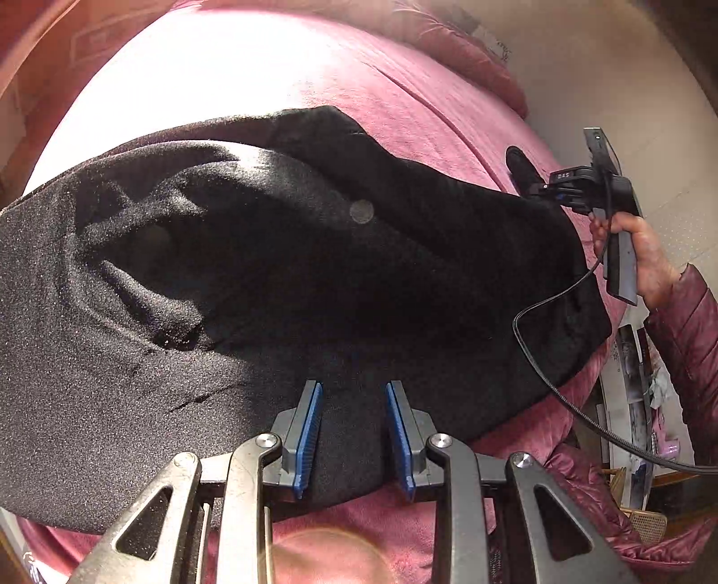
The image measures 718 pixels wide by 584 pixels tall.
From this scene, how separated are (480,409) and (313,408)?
0.122 meters

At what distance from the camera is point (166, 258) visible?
13.2 cm

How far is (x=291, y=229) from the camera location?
0.152 m

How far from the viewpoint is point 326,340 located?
15.8cm

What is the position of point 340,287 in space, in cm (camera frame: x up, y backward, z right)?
(1.6, -16.3, -0.8)

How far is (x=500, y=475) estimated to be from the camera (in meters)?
0.068

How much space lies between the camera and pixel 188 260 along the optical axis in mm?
137

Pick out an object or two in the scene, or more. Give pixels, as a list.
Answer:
- purple-red jacket sleeve (686, 341)
- black cable (552, 386)
- pink bed cover (404, 99)

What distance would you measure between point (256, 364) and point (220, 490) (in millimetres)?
78

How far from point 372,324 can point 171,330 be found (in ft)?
0.382

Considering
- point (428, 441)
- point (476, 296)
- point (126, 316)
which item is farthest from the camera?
point (476, 296)

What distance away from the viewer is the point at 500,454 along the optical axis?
193 millimetres

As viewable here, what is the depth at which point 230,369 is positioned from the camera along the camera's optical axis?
5.20 inches

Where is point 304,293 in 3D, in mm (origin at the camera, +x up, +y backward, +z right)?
(13, -158, -28)

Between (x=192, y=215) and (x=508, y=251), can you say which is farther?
(x=508, y=251)

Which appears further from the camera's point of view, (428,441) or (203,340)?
(203,340)

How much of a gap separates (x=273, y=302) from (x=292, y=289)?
0.013 m

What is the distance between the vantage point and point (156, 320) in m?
0.123
